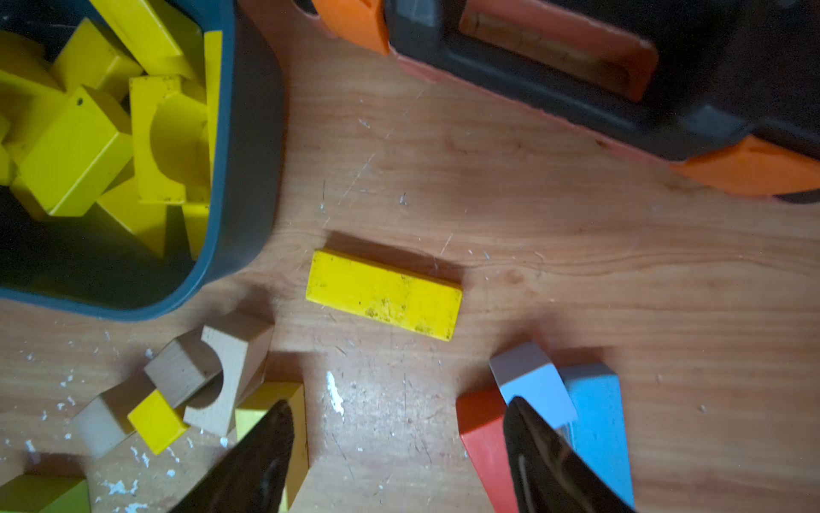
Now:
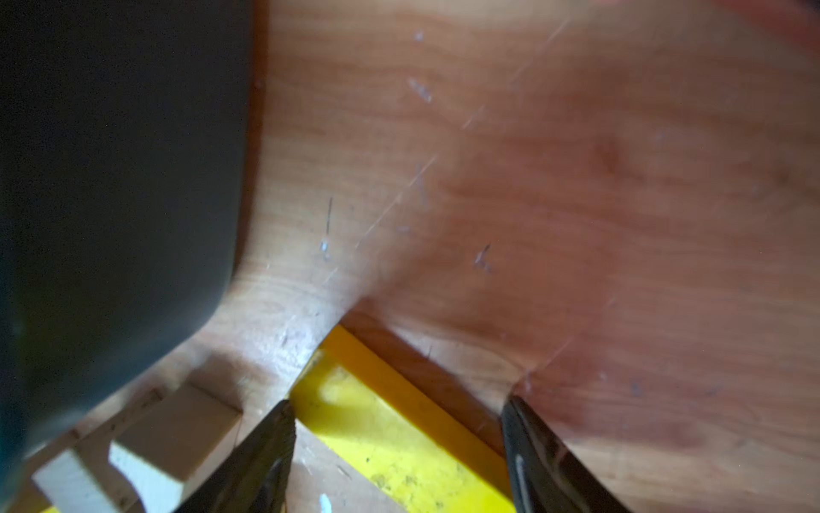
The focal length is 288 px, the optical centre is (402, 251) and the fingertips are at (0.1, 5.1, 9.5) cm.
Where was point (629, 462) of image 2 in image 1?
[493, 299]
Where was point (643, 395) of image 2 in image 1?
[491, 258]
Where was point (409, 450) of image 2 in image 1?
[376, 282]
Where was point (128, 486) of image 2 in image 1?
[213, 356]
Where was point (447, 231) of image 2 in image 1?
[384, 188]
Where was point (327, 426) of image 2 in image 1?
[332, 294]
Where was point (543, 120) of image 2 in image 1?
[419, 131]
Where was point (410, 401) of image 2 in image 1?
[371, 260]
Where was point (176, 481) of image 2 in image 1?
[244, 341]
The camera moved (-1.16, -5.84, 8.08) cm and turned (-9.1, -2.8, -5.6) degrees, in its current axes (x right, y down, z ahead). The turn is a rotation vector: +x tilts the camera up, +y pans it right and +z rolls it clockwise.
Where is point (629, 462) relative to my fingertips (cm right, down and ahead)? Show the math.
Same point in image 1: (493, 299)
Lens distortion: small
Without the rotation = (493, 299) rotated by (9.1, 2.8, 5.6) degrees = (504, 263)
Disparity in y = 263 - 462 = -199 px
Pixels from centre = 263 - 251 = 12 px
Depth = (focal length * move down - pixels from centre * move ahead) / disparity = (288 * (-5.84) - 12 * 8.08) / (-199) = (-1681.92 - 96.96) / (-199) = -1778.88 / (-199) = 8.9 cm
Right of the camera: about 7.1 cm
Down from the camera: about 6.1 cm
From the fingertips = (right, down, depth) - fingertips = (7.1, 6.1, 8.9) - (0.1, 5.1, 9.5) = (7.0, 1.0, -0.6) cm
Would closing now pinch that exact spot? no
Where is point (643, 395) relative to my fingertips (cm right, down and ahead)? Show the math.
Same point in image 1: (491, 258)
Lens distortion: small
Without the rotation = (491, 258) rotated by (9.1, 2.8, 5.6) degrees = (508, 221)
Disparity in y = 221 - 395 = -174 px
Pixels from centre = 221 - 251 = -30 px
Depth = (focal length * move down - pixels from centre * move ahead) / disparity = (288 * (-5.84) - (-30) * 8.08) / (-174) = (-1681.92 - (-242.4)) / (-174) = -1439.52 / (-174) = 8.3 cm
Right of the camera: about 7.0 cm
Down from the camera: about 3.9 cm
From the fingertips = (right, down, depth) - fingertips = (7.0, 3.9, 8.3) - (0.1, 5.1, 9.5) = (6.9, -1.2, -1.2) cm
Would closing now pinch that exact spot? no
